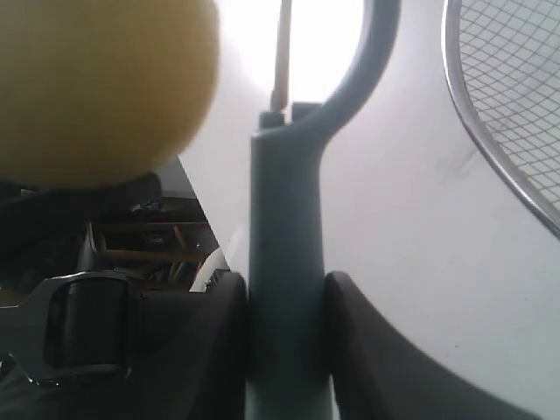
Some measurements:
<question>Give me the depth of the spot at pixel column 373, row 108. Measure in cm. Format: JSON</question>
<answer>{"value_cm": 33.0}</answer>
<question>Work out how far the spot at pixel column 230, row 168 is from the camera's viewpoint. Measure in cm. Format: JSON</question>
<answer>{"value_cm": 54.7}</answer>
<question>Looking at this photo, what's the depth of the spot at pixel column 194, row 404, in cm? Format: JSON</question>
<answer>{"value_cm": 6.2}</answer>
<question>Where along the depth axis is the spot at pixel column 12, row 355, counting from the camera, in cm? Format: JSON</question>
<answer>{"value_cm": 35.6}</answer>
